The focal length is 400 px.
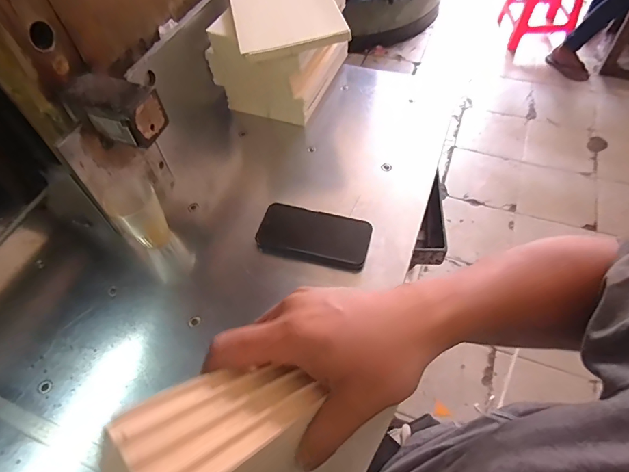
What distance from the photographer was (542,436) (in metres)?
0.214

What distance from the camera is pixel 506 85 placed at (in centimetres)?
186.8

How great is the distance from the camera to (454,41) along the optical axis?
2039 millimetres

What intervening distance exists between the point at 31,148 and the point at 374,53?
1.764 m

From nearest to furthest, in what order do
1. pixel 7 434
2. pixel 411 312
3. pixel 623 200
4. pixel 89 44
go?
pixel 411 312
pixel 7 434
pixel 89 44
pixel 623 200

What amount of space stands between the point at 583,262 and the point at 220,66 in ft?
2.020

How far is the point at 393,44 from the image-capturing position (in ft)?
6.717

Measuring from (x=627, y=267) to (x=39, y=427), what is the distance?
0.606 m

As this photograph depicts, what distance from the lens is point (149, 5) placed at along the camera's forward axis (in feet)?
1.947

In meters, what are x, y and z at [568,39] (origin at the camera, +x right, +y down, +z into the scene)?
(1.140, -0.882, 1.795)

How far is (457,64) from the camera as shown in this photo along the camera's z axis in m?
1.935

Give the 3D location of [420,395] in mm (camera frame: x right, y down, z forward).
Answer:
(317, 479, 1200)

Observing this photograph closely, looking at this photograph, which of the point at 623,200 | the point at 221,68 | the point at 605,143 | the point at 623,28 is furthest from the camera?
the point at 623,28

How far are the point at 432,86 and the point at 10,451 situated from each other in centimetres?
194.7

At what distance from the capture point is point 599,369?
240 millimetres

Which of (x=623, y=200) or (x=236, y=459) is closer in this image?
(x=236, y=459)

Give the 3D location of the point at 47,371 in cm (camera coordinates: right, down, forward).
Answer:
(-33.3, 16.9, 49.9)

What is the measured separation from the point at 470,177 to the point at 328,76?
1.049m

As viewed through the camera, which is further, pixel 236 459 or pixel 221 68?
pixel 221 68

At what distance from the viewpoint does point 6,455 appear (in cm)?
45.3

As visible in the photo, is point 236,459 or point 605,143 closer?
point 236,459

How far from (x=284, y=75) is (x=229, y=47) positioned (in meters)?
0.098

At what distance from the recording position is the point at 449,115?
1.812m
